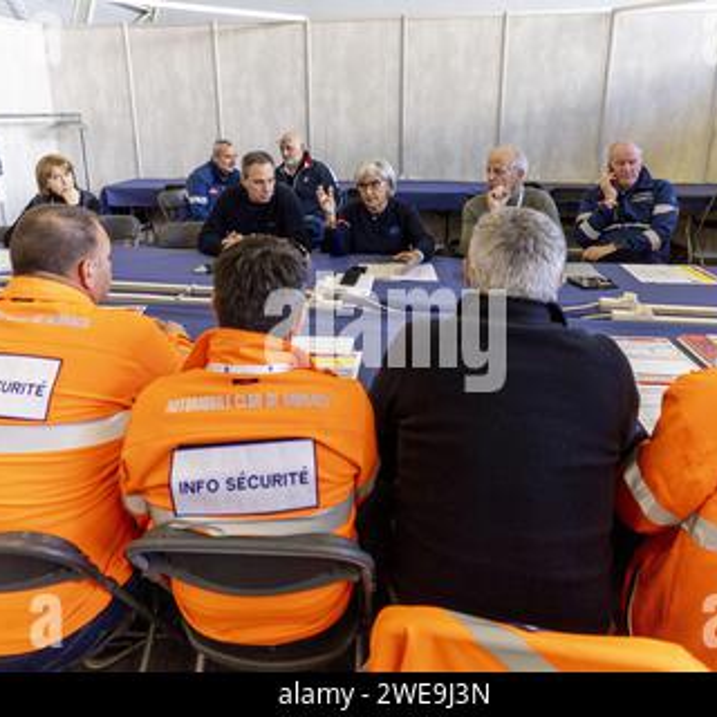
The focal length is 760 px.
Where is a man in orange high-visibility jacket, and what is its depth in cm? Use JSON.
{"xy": [32, 440], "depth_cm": 137.8}
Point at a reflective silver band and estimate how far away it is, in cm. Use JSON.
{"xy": [21, 435], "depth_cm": 137.2}
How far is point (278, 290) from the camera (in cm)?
143.6
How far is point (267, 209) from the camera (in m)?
3.416
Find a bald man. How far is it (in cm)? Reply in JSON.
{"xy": [628, 211], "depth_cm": 364.9}
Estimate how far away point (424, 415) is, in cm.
130.8
